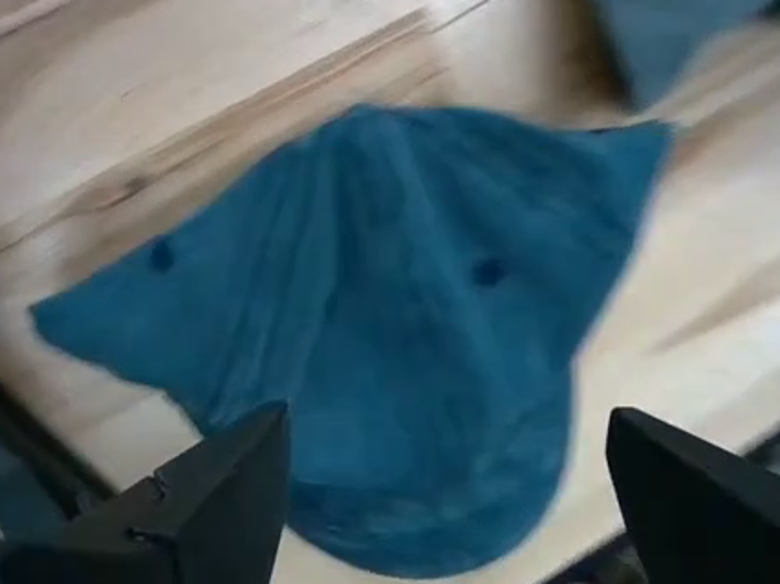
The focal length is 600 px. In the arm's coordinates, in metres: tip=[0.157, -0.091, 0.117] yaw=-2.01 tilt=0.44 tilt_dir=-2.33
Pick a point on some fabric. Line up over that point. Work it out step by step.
Fabric: pixel (379, 290)
Where the gripper would land: (315, 254)
Gap right in the picture ≈ 0.020 m
Gap up in the picture ≈ -0.014 m
Picture right, in the arm's axes = (cos(yaw), sin(yaw)) = (cos(-2.01), sin(-2.01)) = (-0.425, -0.905)
Picture up, in the arm's axes = (-sin(yaw), cos(yaw)) = (0.905, -0.425)
Move = gap right × picture right + gap up × picture up = 0.020 × (-0.425, -0.905) + (-0.014) × (0.905, -0.425) = (-0.021, -0.012) m
Goal = tip + move = (0.157, -0.091) + (-0.021, -0.012) = (0.136, -0.103) m
Length of the move = √((-0.021)² + (-0.012)²) = 0.024 m
Lined up to begin with (within 0.02 m)? 0.024 ≥ 0.02, so no
